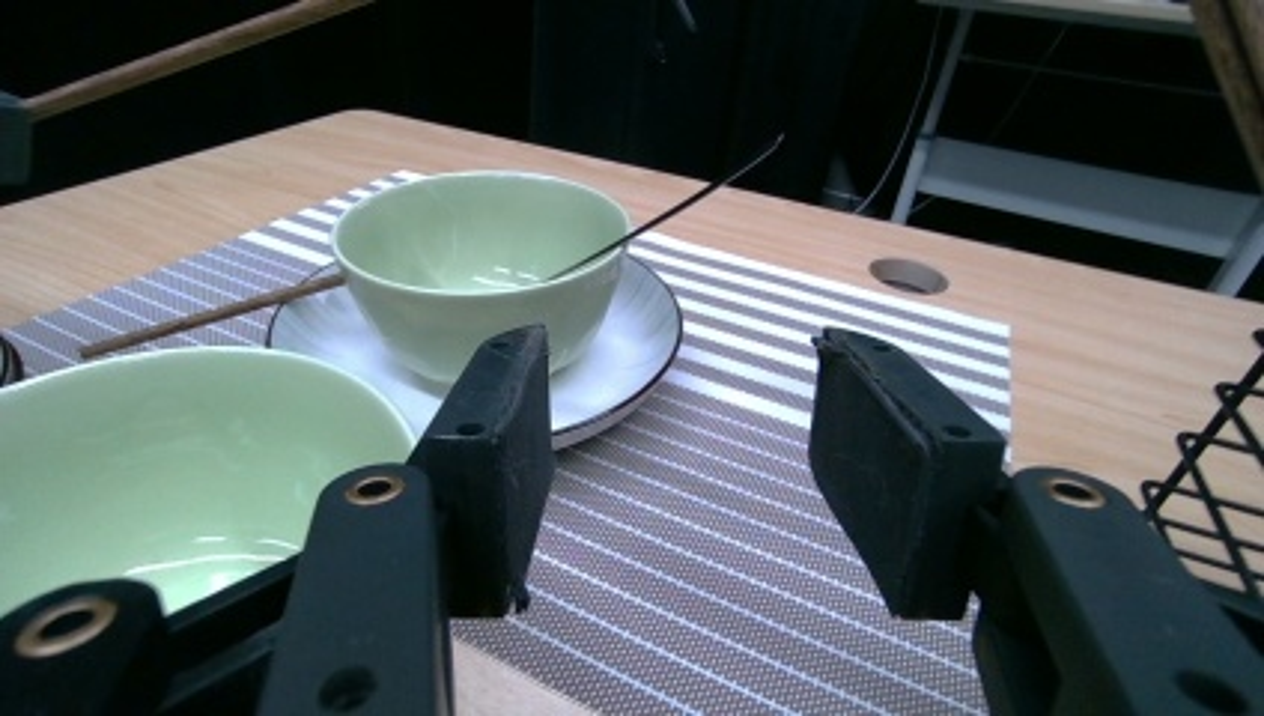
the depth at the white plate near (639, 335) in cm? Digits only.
31

